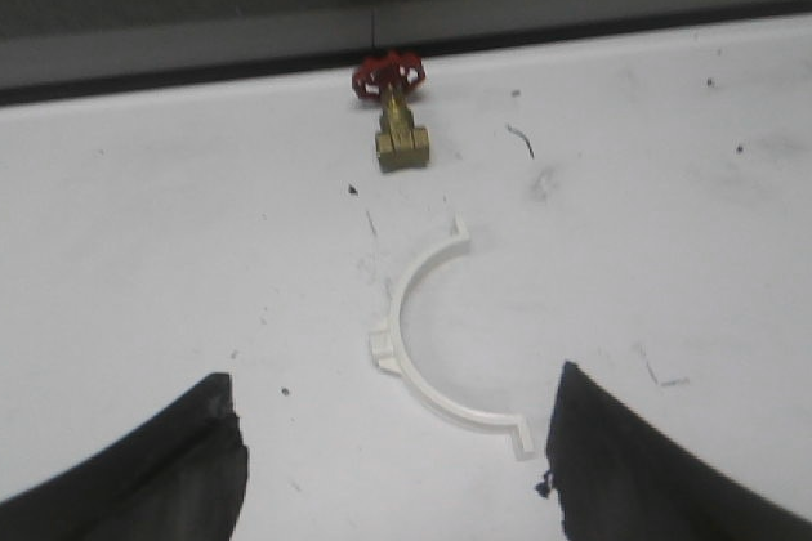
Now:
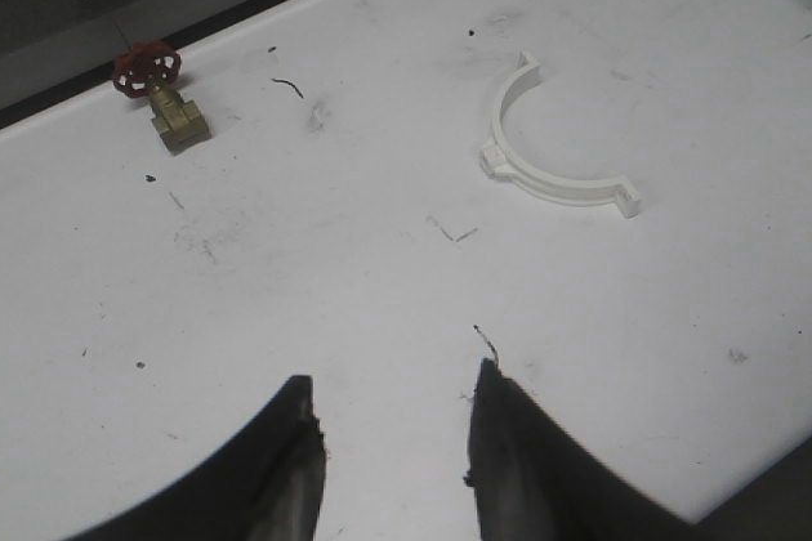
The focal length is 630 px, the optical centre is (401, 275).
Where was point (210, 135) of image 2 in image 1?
[426, 166]
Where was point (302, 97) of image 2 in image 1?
[532, 156]
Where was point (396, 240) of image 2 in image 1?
[592, 359]
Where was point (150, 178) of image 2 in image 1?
[352, 190]
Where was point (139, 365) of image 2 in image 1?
[284, 391]
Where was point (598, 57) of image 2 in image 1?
out of view
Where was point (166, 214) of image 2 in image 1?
[358, 235]
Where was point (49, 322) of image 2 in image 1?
[211, 308]
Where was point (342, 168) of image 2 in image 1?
[554, 252]
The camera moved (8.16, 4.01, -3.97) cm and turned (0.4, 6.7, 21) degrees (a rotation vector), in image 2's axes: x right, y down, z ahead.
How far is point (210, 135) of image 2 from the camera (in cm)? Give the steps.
Match in image 1: (426, 166)
Lens distortion: small
Corrected for the turn = (426, 166) rotated by (-0.4, -6.7, -21) degrees = (314, 181)
Shift in x = 314 - 210 = 104 px
Pixels from centre = 314 - 401 = -87 px
Depth = (focal length * move right - pixels from centre * move ahead) / shift = (630 * 8.16 - (-87) * (-3.97)) / 104 = (5140.8 - 345.39) / 104 = 4795.41 / 104 = 46.1 cm
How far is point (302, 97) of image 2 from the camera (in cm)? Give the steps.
Match in image 1: (532, 156)
Lens distortion: small
Corrected for the turn = (532, 156) rotated by (-0.4, -6.7, -21) degrees = (409, 137)
Shift in x = 409 - 302 = 107 px
Pixels from centre = 409 - 401 = 8 px
Depth = (focal length * move right - pixels from centre * move ahead) / shift = (630 * 8.16 - 8 * (-3.97)) / 107 = (5140.8 - (-31.76)) / 107 = 5172.56 / 107 = 48.3 cm
